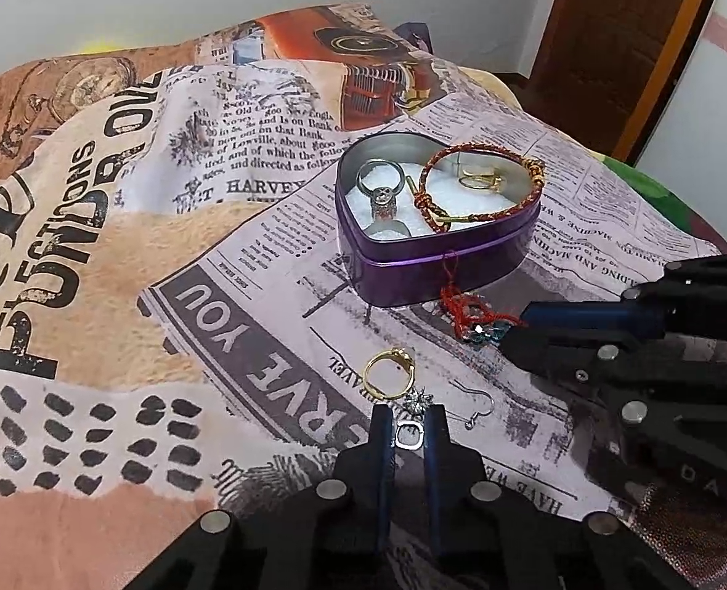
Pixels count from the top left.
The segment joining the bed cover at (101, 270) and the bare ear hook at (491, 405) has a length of 17.8 centimetres.
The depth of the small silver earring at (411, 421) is 12.1 centimetres.
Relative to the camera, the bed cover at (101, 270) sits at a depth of 14.8 centimetres.
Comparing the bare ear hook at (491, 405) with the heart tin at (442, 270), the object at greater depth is the heart tin.
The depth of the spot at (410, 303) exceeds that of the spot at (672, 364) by 8.1 centimetres.
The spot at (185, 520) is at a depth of 7.8 centimetres.
